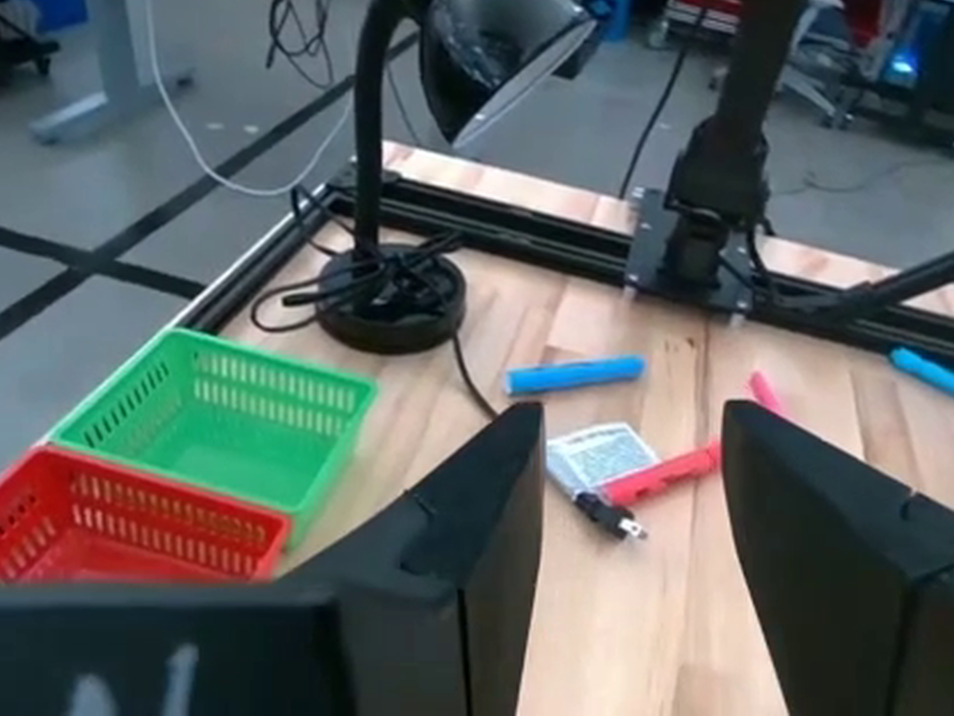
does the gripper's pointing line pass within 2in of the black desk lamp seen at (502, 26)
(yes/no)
No
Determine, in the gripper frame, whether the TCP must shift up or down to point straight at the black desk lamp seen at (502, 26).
It's up.
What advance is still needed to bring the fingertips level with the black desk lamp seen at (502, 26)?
384mm ahead.
